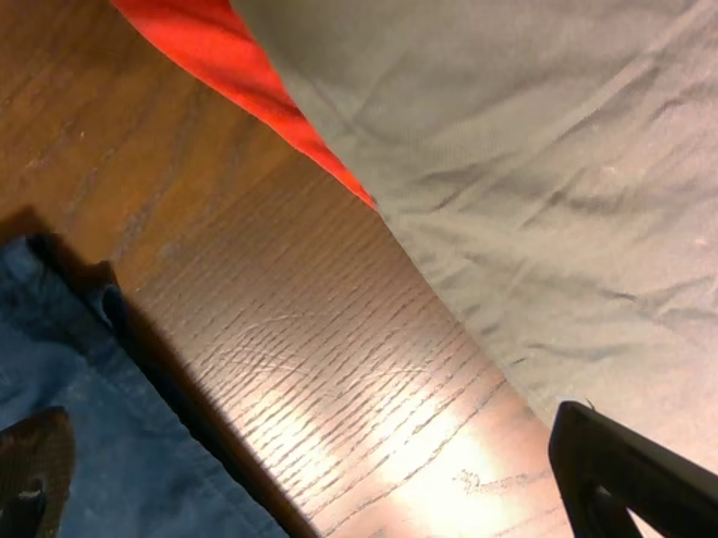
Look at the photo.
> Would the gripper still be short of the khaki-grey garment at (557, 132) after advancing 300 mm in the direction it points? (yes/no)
no
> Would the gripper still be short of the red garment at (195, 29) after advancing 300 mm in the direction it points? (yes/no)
no
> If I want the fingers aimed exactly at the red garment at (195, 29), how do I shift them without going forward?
Correction is 43 mm left and 77 mm up.
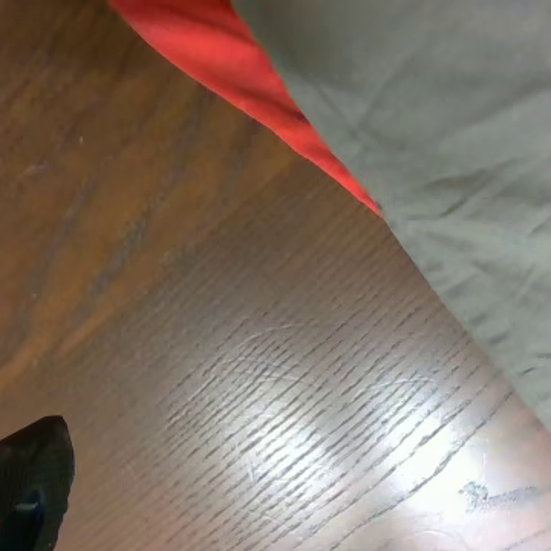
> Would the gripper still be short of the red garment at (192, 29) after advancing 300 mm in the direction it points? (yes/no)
no
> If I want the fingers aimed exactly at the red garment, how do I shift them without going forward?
Correction is 45 mm left and 77 mm up.
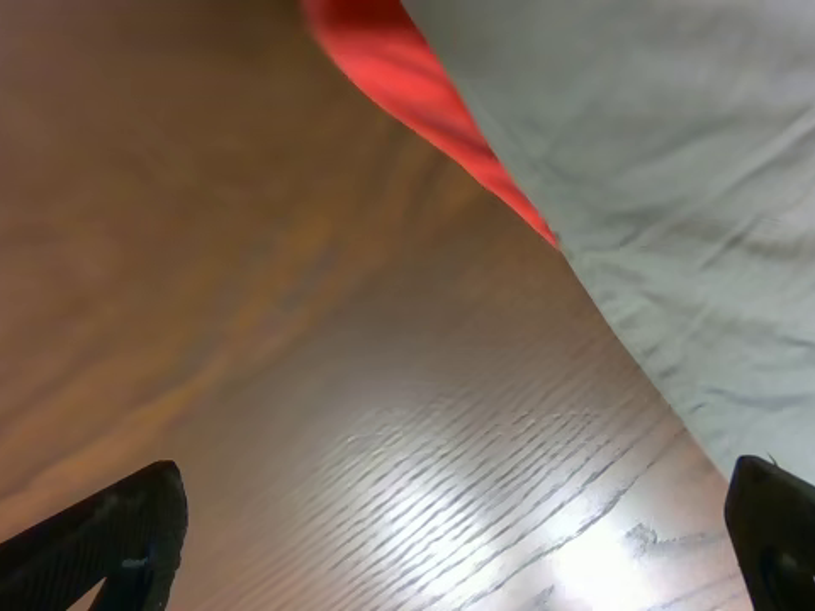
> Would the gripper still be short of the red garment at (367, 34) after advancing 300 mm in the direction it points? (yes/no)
no
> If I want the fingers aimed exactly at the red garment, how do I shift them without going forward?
Correction is 35 mm left and 78 mm up.
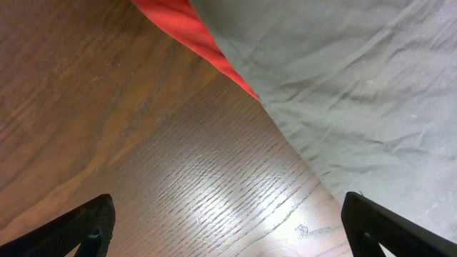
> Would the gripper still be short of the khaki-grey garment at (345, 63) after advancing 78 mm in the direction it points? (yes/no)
yes
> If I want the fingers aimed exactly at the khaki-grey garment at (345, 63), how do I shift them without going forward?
Correction is 99 mm right and 40 mm up.
